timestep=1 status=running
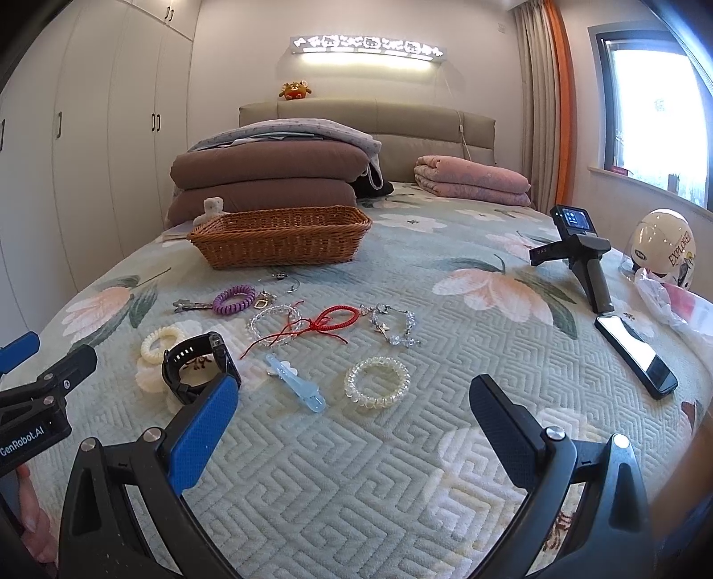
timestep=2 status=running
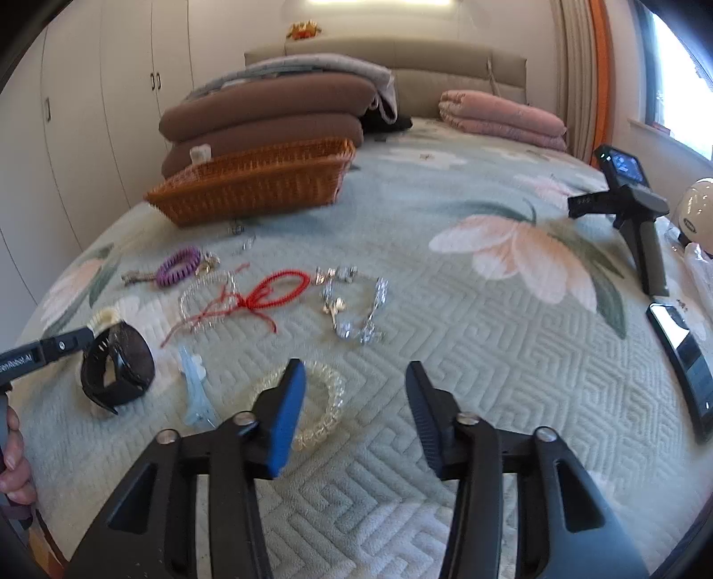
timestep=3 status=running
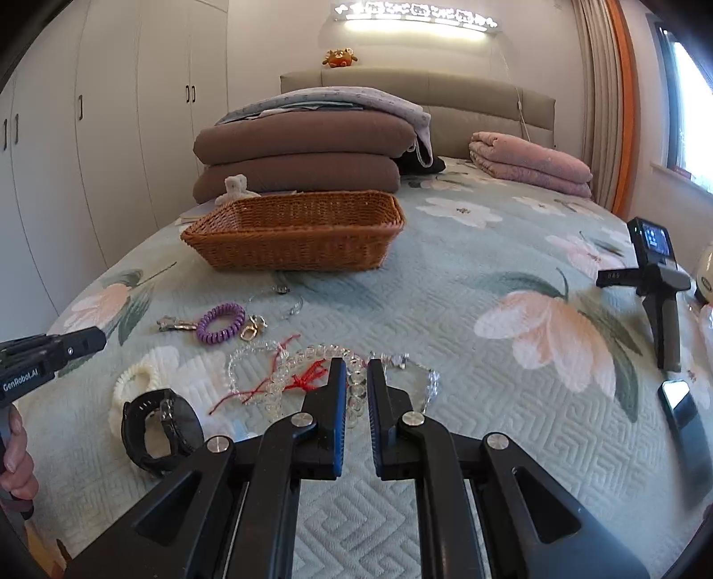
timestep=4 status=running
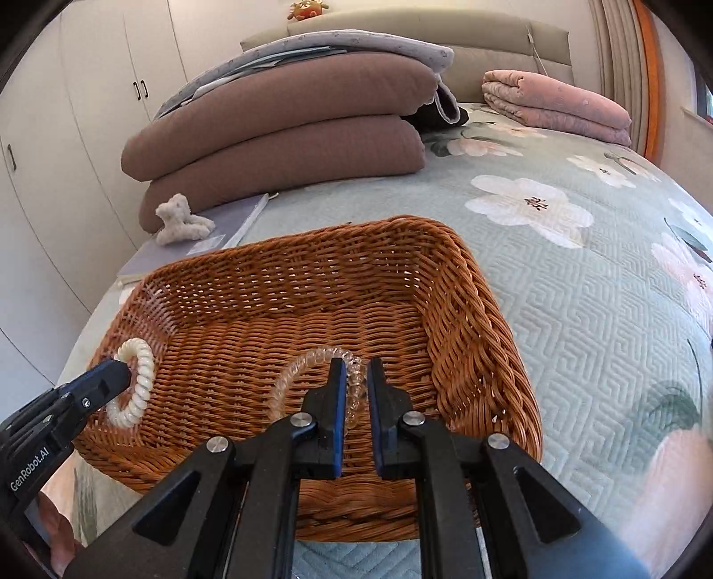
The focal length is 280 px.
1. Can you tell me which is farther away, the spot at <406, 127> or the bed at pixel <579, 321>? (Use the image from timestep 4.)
spot at <406, 127>
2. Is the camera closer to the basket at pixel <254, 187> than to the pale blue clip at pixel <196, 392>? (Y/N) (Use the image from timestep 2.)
N
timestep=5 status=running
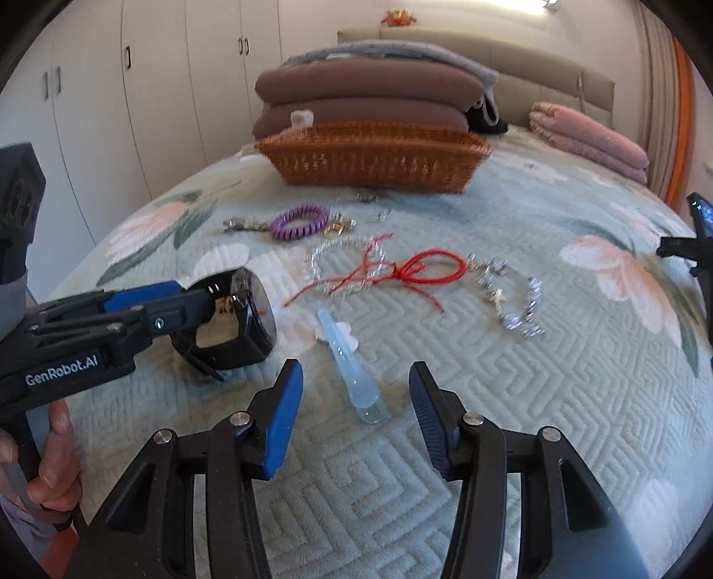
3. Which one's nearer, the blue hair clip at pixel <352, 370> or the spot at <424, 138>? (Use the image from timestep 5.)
blue hair clip at pixel <352, 370>
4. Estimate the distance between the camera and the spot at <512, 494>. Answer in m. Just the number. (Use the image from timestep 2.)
0.086
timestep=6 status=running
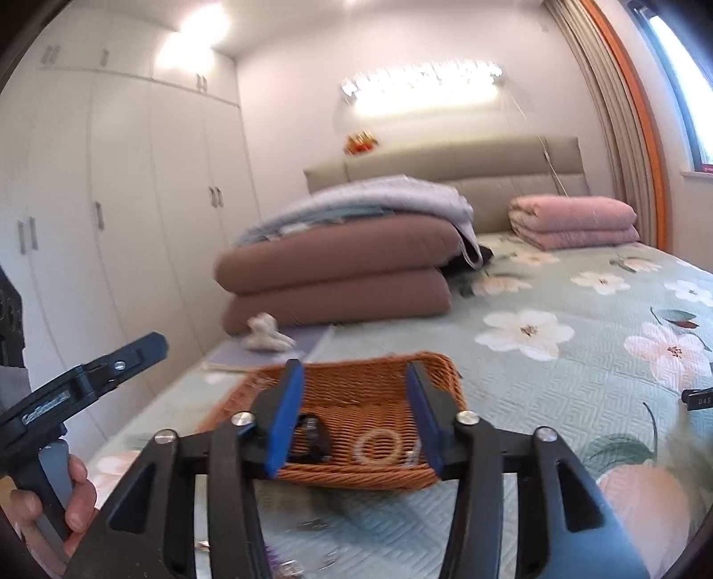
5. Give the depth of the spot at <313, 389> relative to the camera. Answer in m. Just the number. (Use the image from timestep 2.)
0.140
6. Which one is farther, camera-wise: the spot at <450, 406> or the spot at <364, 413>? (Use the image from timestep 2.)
spot at <364, 413>
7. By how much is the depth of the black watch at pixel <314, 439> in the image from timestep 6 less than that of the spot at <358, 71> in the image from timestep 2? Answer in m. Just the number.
0.328
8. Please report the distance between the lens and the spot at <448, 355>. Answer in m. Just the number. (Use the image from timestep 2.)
0.152
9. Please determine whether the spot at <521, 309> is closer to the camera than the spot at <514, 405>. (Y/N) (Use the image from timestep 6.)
N
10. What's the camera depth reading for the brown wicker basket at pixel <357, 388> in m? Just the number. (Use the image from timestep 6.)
0.353
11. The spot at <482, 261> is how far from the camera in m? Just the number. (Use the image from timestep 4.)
0.238
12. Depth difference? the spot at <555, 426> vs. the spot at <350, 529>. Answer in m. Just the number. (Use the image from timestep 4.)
0.048
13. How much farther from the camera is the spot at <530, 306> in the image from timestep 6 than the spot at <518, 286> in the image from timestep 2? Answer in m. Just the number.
0.331
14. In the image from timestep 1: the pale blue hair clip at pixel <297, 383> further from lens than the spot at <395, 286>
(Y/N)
N
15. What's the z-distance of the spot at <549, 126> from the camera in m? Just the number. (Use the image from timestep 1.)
1.408
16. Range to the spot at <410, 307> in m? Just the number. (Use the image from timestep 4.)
0.200
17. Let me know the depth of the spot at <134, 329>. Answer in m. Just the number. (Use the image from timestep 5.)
0.087
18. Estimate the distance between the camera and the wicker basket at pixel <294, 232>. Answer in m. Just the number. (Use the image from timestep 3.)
0.281
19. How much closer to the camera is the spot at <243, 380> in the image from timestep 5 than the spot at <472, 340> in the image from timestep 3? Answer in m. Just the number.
0.101
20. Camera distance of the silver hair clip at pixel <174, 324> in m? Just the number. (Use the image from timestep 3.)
0.252
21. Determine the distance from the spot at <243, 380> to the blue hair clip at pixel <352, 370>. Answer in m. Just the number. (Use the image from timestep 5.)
0.058
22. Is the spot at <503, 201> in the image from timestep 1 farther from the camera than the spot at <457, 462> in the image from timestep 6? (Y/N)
Y
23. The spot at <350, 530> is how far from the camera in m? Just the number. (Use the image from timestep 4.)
0.073
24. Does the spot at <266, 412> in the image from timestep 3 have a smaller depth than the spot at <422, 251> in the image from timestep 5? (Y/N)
Y
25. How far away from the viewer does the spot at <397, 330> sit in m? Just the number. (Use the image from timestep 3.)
0.249
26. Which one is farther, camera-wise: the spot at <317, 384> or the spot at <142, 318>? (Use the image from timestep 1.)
spot at <142, 318>
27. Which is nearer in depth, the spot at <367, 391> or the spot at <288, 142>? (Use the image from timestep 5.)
spot at <367, 391>
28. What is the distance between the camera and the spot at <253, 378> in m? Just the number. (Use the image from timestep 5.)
0.133
